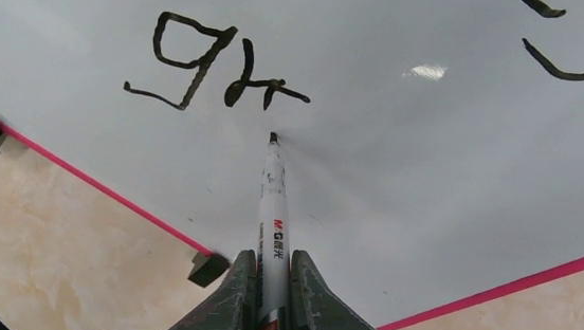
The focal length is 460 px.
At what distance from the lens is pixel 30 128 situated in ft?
0.791

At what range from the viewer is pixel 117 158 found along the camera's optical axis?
0.233 m

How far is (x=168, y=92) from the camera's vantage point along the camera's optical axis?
0.188 meters

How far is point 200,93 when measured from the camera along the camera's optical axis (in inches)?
7.19

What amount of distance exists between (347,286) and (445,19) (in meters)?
0.157

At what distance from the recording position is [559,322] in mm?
347

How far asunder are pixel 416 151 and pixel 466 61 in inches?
1.55

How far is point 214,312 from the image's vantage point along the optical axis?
0.087 m

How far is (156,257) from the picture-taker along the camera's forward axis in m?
0.298

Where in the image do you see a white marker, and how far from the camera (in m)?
[272, 204], 0.149 m

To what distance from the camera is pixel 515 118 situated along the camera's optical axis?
144mm

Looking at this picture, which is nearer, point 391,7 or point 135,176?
point 391,7

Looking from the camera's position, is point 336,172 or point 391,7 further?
point 336,172

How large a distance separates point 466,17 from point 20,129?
22.7cm

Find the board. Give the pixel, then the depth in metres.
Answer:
(434, 151), 0.163 metres

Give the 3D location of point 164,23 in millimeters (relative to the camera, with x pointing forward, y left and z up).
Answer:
(164, 45, 50)

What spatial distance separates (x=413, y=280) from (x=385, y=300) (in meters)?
0.029

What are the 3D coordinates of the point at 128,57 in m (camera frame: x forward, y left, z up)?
(0.182, 0.064, 0.042)
